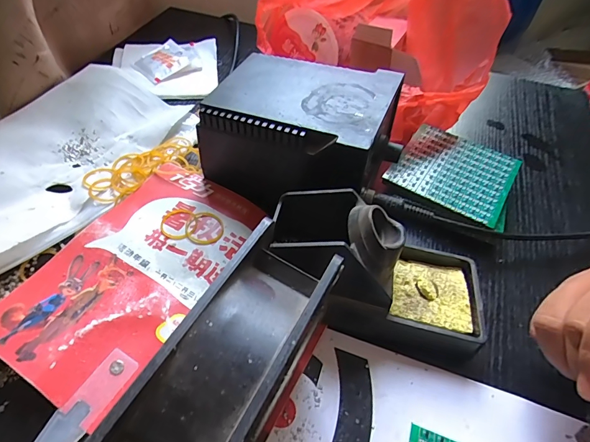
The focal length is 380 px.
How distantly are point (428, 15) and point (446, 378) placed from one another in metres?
0.39

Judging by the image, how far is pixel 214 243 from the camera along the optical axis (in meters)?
0.29

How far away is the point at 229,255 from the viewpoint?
29.3 cm

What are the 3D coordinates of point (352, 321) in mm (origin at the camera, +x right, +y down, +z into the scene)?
(39, 69, 263)

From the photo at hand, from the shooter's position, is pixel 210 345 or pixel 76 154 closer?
pixel 210 345

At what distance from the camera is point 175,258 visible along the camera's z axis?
28.4cm

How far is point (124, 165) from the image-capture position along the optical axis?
33.9 centimetres

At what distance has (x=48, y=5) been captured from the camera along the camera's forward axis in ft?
1.28

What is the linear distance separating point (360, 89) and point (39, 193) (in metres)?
0.28

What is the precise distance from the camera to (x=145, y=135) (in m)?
0.37

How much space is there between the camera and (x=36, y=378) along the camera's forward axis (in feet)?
0.68

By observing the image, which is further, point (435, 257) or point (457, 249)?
point (457, 249)

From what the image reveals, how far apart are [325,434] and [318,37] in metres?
0.38

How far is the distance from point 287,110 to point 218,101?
0.180ft

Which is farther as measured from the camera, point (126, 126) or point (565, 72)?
point (565, 72)

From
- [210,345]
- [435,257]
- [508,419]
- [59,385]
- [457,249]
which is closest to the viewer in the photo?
[210,345]

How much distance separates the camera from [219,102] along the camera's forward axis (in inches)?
11.28

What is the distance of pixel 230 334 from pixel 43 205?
0.25 meters

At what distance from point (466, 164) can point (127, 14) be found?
0.46 metres

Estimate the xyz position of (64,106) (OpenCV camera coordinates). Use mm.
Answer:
(-244, -122, 376)

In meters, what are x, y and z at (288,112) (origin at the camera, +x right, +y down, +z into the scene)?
(-0.005, -0.080, 0.280)

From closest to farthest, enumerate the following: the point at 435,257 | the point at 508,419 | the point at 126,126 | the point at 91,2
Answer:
1. the point at 508,419
2. the point at 435,257
3. the point at 126,126
4. the point at 91,2

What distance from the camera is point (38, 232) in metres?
0.27
